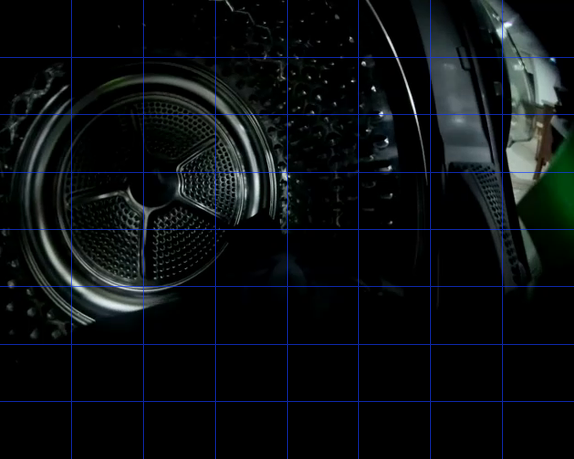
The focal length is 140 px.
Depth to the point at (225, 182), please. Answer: About 30.9 centimetres.
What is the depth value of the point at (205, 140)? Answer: The camera is 25.3 centimetres from the point at (205, 140).
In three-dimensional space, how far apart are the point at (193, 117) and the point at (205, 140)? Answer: Somewhere around 6.3 centimetres.
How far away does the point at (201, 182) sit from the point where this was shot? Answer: Roughly 26.6 centimetres.
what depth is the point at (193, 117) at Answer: It's roughly 21.8 centimetres from the lens.
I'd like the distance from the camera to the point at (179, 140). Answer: Looks like 21.3 centimetres.
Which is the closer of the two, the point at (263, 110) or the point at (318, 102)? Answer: Pretty sure it's the point at (318, 102).
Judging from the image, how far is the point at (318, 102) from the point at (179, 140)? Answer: The distance is about 29.8 centimetres.
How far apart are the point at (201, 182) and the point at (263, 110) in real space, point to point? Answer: It's about 23.4 centimetres.
